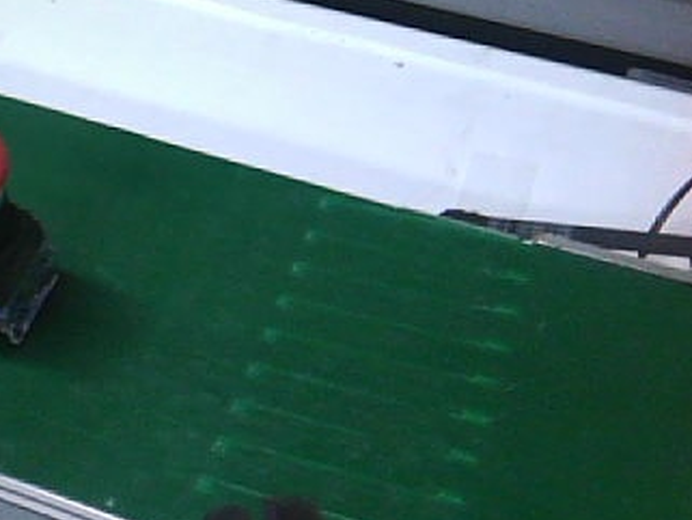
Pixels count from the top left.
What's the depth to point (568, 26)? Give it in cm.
52.8
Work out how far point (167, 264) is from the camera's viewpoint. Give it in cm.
37.3
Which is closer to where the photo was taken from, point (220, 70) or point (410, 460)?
point (410, 460)
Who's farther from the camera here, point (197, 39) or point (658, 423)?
point (197, 39)
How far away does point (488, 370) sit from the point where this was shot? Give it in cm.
35.4
